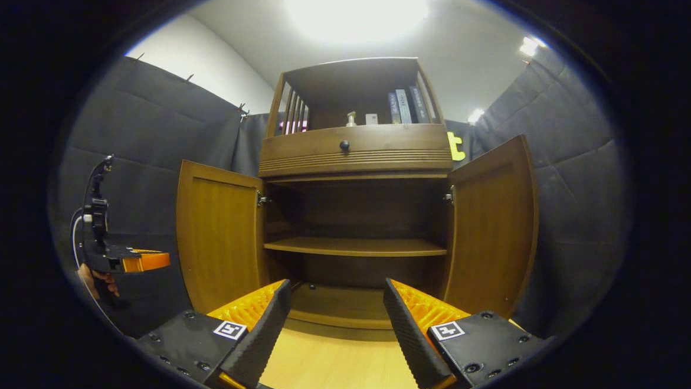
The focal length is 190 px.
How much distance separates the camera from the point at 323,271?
2.950 feet

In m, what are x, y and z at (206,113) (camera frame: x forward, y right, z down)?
(0.902, -0.921, -0.638)

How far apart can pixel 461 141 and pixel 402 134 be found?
1.088 metres

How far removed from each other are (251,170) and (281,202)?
0.785 metres

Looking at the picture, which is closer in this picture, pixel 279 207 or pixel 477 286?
pixel 477 286

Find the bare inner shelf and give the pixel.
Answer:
[356,245]

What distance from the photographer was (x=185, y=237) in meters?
0.269

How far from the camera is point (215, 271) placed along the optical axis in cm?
33.2

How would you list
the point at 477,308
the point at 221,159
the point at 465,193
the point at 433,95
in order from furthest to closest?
1. the point at 221,159
2. the point at 433,95
3. the point at 465,193
4. the point at 477,308

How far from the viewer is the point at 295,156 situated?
0.527 m

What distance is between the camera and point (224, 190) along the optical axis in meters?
0.393

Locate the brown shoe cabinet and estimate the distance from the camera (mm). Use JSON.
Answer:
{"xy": [356, 153], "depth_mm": 489}

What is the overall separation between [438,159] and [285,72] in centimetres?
74.3

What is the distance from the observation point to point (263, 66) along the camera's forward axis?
1.720 m

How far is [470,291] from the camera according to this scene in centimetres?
27.0

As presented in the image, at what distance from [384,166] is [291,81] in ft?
2.177

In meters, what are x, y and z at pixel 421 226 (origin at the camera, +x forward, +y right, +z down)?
(0.819, 0.355, 0.167)

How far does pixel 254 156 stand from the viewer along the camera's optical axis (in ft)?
4.188

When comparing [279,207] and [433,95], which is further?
[279,207]
